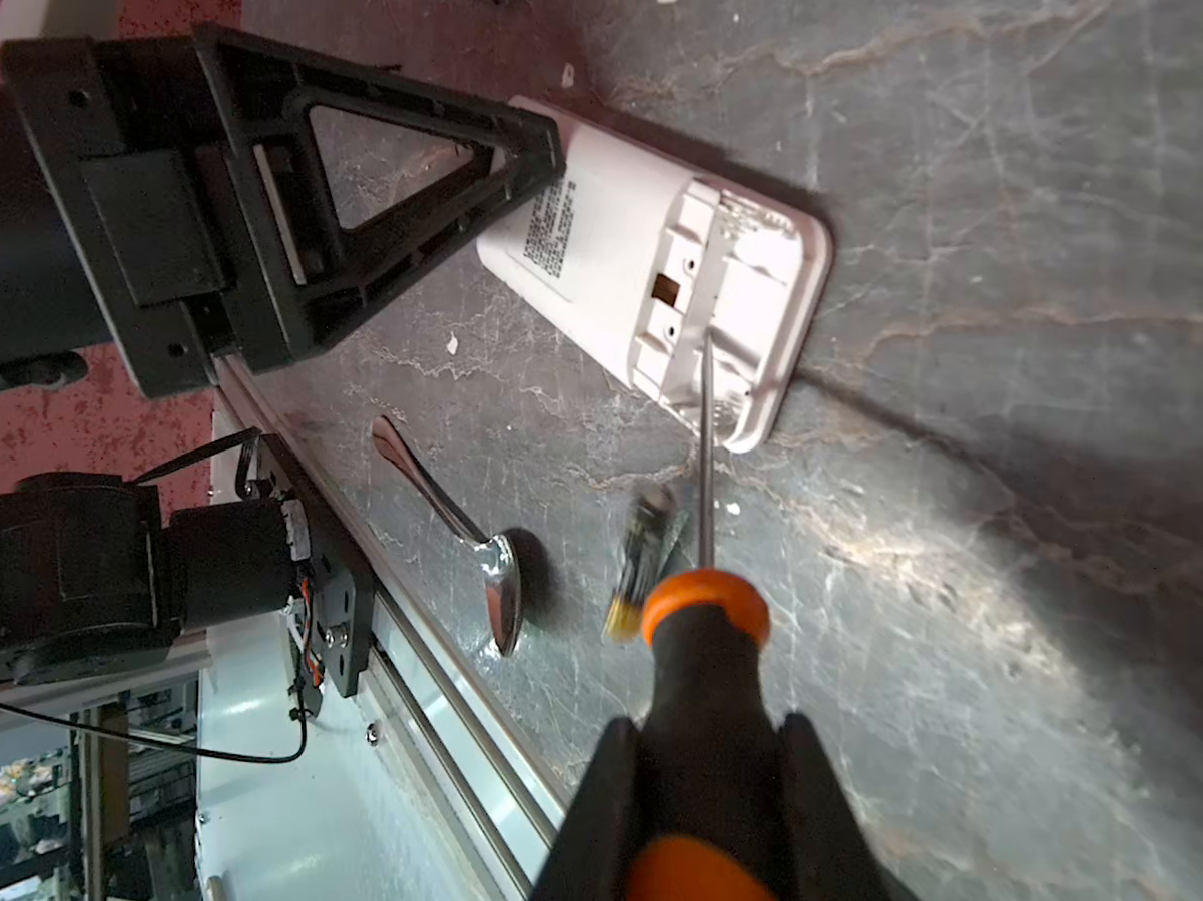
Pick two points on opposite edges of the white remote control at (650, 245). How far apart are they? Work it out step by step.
Actual size ≈ 5.2 cm
Edges: (599, 365), (686, 164)
Apparent size = √((686 − 599)² + (365 − 164)²) = 219 px
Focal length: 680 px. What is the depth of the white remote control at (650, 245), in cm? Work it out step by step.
Distance from the camera = focal length × actual size ÷ apparent size = 680 × 5.2 ÷ 219 = 16.1 cm
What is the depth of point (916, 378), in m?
0.133
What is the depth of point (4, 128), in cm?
13.9
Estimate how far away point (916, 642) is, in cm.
13.4
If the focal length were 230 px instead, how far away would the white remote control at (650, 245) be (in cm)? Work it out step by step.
Distance from the camera = focal length × actual size ÷ apparent size = 230 × 5.2 ÷ 219 = 5.5 cm
